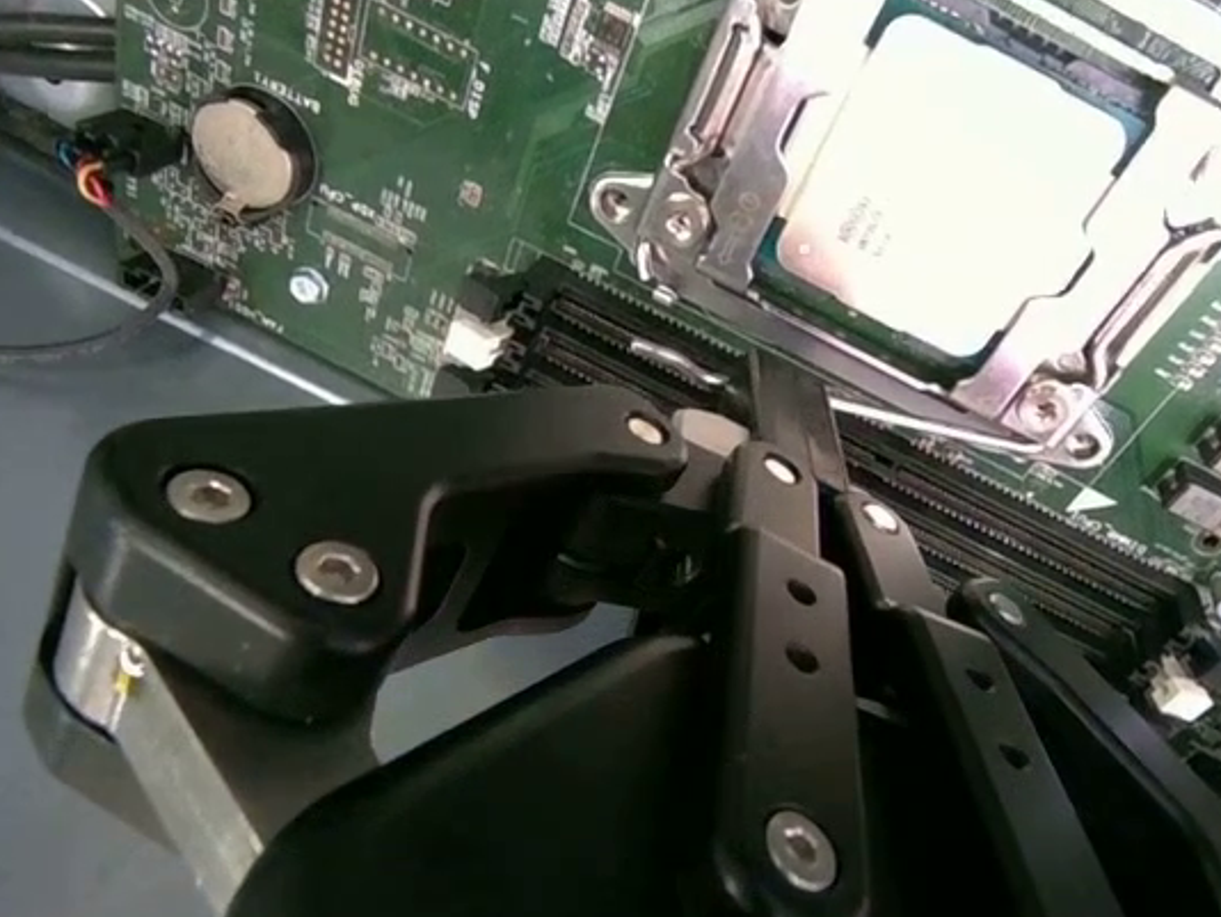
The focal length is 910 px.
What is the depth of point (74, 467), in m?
0.155
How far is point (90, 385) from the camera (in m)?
0.169
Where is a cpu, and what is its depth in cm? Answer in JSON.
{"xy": [961, 165], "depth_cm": 13.6}
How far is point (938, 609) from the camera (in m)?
0.116
